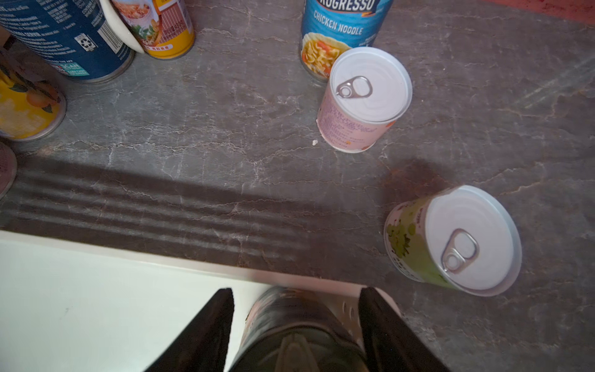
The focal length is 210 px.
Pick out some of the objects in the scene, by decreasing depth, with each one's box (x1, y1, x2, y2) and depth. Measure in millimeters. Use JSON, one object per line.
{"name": "blue soup can", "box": [299, 0, 393, 81], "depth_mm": 198}
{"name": "blue soup can", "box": [0, 0, 134, 83], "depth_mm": 190}

